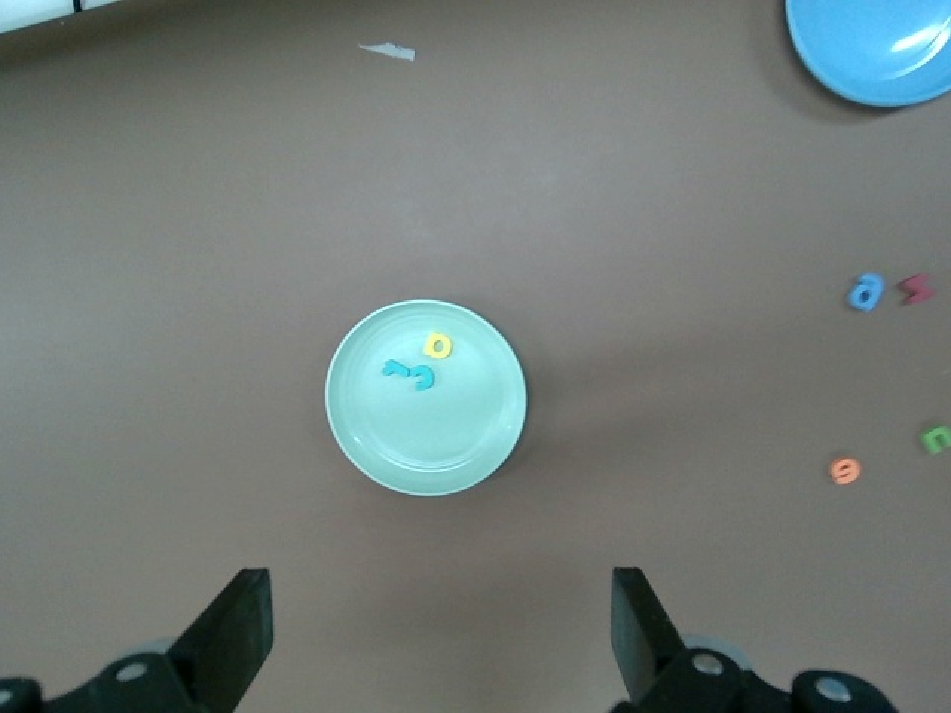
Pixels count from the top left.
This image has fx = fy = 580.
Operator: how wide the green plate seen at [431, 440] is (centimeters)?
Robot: Something like 19.9 centimeters.
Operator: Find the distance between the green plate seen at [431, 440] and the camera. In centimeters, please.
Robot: Somewhere near 59.1 centimeters.
